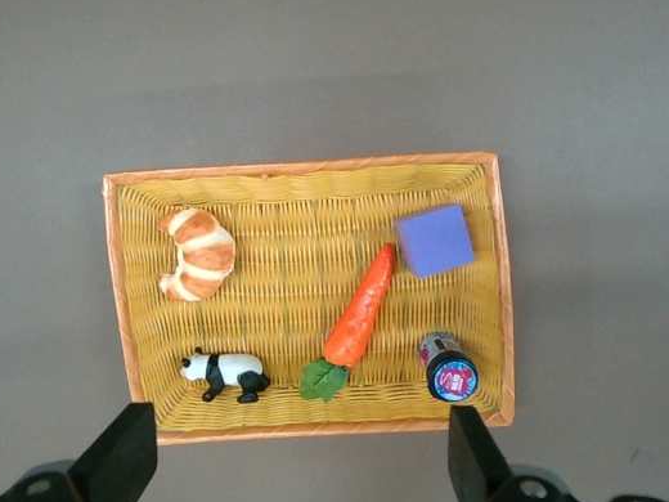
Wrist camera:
In this picture, how far from the camera is the spot at [32, 456]?
A) 12.5 cm
B) 27.1 cm
C) 58.5 cm
D) 126.4 cm
C
Report the point-to-point distance between the spot at [540, 258] and the spot at [124, 299].
A) 94.4 cm
B) 45.5 cm
B
Checking: how far is the spot at [341, 354] from my camera right now?
A) 23.1 cm
B) 53.2 cm
C) 35.1 cm
B
How far apart are the spot at [32, 456] and the spot at [371, 460] in real space, point to point?
A) 40.0 cm
B) 60.0 cm
A
How much deeper does the spot at [371, 460] sit in the image than the spot at [124, 299]?
A) 7.9 cm
B) 12.3 cm
A
Compute the depth of the spot at [35, 72] in camera coordinates.
A) 25.8 cm
B) 54.1 cm
B
